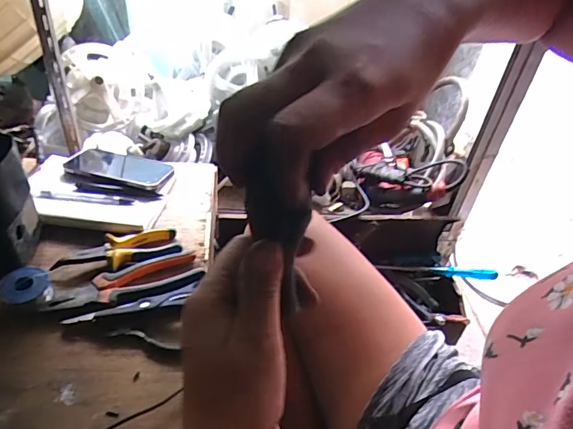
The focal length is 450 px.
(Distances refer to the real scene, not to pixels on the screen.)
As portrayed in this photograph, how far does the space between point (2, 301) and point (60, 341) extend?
7.9 cm

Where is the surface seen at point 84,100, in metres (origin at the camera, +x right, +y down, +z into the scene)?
(-0.396, -0.224, 0.885)

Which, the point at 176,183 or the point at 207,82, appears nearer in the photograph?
the point at 176,183

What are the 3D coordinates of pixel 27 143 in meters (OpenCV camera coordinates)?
(-0.411, -0.113, 0.714)

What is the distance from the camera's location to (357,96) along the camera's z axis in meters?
0.189

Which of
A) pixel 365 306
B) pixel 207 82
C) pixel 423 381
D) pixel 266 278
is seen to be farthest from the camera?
pixel 207 82

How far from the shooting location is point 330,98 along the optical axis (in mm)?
189

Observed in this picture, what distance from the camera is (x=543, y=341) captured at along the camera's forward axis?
0.239 metres

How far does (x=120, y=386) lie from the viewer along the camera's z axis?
0.464m

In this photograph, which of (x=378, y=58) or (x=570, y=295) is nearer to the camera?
(x=378, y=58)

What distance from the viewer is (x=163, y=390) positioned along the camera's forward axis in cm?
46.1

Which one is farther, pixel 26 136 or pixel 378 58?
pixel 26 136

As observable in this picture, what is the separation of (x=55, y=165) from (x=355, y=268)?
0.506m

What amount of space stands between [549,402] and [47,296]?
52.1 cm

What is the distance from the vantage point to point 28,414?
1.420 ft

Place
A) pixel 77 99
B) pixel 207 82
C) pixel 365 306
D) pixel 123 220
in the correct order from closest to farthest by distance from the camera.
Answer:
pixel 365 306 → pixel 123 220 → pixel 77 99 → pixel 207 82

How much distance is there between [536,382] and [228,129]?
0.200 m

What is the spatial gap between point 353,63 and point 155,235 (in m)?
0.481

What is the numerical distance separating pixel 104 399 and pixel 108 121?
61.7 cm

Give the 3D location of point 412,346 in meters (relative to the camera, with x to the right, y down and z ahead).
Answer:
(0.145, 0.152, 0.512)

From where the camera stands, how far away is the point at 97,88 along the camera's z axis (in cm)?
83.7

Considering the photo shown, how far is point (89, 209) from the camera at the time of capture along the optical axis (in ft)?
2.207

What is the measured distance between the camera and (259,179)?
7.62 inches
